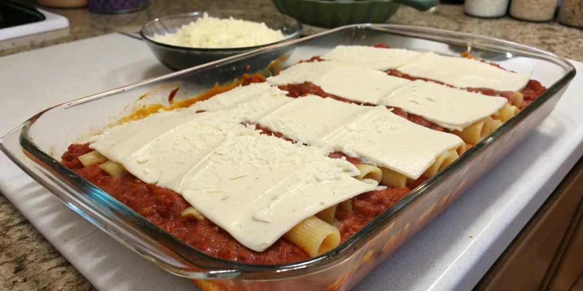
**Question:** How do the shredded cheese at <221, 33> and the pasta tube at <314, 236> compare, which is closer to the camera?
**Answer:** pasta tube

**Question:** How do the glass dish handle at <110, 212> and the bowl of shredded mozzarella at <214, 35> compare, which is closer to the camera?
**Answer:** glass dish handle

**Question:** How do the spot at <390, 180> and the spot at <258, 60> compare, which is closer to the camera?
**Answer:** spot at <390, 180>

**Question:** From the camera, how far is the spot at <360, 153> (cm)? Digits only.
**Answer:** 45.4

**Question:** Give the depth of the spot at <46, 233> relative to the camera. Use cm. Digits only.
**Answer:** 42.3

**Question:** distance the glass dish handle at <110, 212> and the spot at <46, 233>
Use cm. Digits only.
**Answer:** 9.4

